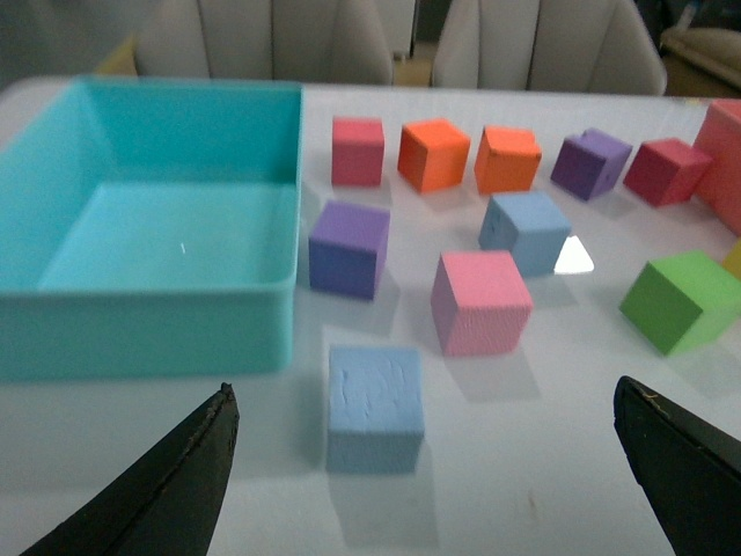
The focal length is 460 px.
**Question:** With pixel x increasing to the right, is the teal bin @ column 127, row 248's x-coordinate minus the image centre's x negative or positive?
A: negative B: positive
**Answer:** A: negative

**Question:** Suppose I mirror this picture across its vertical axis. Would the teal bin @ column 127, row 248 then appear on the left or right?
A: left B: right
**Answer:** B: right

